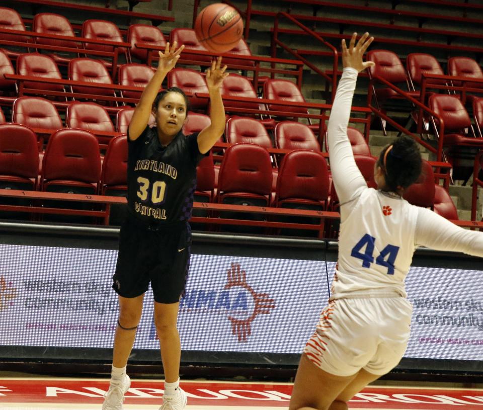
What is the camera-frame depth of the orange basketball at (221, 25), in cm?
856.0
